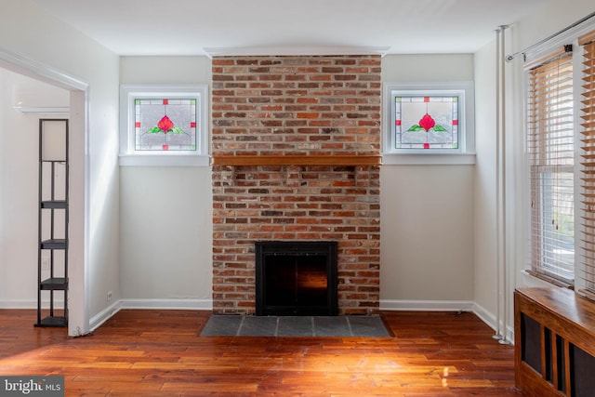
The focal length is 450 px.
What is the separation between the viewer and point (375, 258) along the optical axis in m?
4.36

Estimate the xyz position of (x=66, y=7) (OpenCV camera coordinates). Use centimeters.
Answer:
(-166, -137, 325)

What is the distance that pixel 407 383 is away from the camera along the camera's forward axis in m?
2.94

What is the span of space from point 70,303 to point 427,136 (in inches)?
145

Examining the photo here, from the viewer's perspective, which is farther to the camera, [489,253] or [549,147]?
[489,253]

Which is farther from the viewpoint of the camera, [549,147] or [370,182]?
[370,182]

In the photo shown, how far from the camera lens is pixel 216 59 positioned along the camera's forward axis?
4.32 m

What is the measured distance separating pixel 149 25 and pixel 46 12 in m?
0.73

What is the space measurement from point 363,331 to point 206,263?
1743mm

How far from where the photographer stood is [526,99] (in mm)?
3447

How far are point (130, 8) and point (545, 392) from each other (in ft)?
12.0

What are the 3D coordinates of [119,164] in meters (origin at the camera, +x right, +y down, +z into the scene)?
(-1.81, -0.35, 4.59)

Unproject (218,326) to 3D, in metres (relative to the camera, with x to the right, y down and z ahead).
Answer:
(-0.71, 1.15, 4.05)

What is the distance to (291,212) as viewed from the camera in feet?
14.3

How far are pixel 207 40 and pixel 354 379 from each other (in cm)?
306

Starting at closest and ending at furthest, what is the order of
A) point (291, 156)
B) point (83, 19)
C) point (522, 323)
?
point (522, 323) < point (83, 19) < point (291, 156)

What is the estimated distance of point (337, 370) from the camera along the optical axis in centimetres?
314

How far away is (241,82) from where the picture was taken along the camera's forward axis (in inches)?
170

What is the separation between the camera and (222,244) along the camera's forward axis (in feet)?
14.4

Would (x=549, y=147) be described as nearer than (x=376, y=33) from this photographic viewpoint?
Yes

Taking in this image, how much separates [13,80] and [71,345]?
2.74 metres

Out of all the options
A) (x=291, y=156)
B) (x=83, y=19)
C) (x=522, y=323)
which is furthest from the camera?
(x=291, y=156)

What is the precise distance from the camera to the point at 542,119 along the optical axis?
327cm
